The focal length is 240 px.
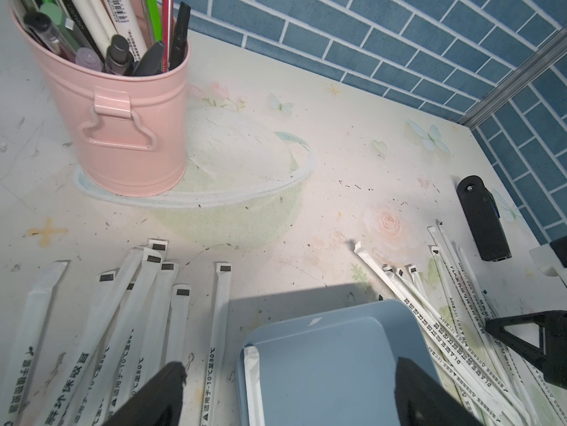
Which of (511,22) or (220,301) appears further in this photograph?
(511,22)

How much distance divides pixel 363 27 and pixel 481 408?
570mm

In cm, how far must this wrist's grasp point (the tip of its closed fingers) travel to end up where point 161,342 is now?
13.9

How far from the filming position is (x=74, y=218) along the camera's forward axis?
20.5 centimetres

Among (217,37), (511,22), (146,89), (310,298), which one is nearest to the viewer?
(146,89)

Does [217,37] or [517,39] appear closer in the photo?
[217,37]

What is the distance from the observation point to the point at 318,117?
1.359 feet

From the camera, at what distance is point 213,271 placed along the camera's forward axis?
0.741 ft

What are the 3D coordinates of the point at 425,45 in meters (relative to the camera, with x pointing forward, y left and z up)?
(0.503, -0.292, 0.320)

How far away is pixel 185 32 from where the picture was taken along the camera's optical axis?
0.178 m

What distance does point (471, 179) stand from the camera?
45.7cm

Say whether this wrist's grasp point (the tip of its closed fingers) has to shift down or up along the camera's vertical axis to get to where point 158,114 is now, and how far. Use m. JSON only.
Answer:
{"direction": "up", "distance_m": 0.121}

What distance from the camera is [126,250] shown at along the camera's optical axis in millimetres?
207

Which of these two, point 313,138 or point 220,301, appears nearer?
point 220,301

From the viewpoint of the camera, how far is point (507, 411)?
10.38 inches

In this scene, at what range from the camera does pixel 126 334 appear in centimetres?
17.7

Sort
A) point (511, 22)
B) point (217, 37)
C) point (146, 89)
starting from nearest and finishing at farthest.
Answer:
point (146, 89) < point (217, 37) < point (511, 22)

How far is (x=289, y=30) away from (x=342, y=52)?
4.51 inches

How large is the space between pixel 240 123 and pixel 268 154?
5.7 centimetres

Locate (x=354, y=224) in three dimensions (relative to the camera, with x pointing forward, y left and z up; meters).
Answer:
(0.325, -0.098, -0.017)

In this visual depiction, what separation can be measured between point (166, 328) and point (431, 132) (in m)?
0.647

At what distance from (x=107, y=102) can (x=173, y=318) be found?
0.152m

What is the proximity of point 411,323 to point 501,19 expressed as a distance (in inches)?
23.92

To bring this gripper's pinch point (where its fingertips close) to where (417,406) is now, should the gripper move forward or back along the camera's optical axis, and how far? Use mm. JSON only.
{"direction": "back", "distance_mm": 20}

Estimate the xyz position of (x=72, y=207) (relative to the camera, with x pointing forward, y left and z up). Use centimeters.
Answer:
(20.8, 18.0, 0.4)

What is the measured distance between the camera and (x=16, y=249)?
7.11 inches

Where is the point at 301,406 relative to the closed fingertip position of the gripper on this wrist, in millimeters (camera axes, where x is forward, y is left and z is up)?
(104, -13, -99)
